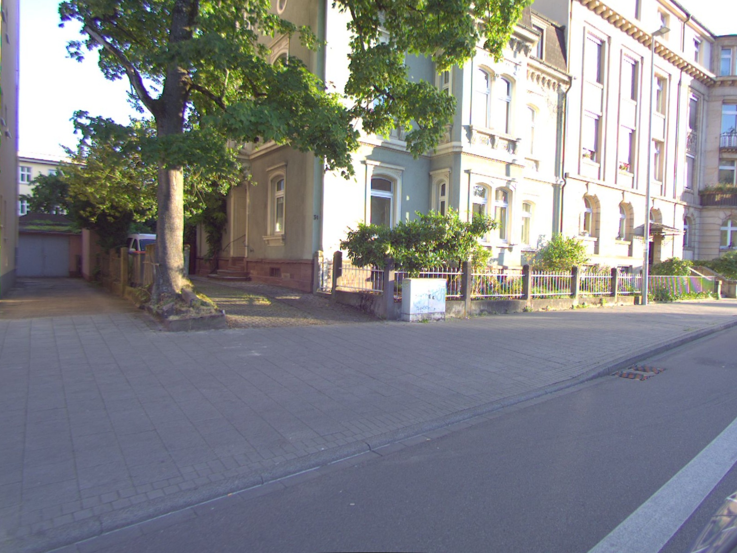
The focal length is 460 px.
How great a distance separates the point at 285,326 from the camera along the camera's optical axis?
8.90 m

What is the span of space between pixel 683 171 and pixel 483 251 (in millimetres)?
21894

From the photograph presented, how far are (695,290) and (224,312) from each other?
20.7m

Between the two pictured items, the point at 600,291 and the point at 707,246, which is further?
the point at 707,246

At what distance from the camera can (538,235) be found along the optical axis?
19698 millimetres

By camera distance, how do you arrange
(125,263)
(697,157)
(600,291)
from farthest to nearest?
(697,157) > (600,291) > (125,263)

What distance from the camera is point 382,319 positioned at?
406 inches

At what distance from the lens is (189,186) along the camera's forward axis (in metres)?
11.3

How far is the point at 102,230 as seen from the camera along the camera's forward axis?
19.4 metres

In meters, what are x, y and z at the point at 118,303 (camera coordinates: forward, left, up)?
(10.96, 5.95, -0.62)

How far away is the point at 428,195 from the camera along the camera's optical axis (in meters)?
16.0

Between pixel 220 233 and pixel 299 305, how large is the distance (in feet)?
34.9

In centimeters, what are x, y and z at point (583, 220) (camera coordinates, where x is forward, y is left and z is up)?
(2233, -1059, 267)

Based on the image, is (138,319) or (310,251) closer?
(138,319)

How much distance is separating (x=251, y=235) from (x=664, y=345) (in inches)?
540

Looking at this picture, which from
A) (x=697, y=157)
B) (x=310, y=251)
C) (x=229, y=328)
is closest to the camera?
(x=229, y=328)

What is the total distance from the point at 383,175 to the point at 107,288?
1064 centimetres

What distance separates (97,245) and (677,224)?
30.7 m

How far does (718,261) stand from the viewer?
25.6 m

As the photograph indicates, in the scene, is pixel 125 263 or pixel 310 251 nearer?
pixel 310 251

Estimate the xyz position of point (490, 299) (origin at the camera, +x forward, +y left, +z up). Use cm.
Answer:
(1247, -334, -59)

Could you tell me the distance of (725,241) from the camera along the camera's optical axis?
34397 millimetres

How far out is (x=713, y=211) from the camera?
29679 millimetres
